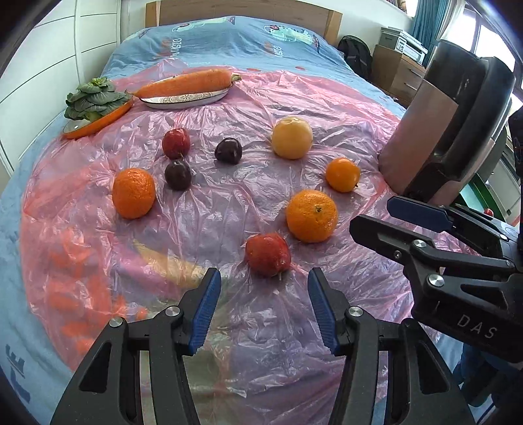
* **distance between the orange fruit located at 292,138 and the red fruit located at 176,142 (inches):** 5
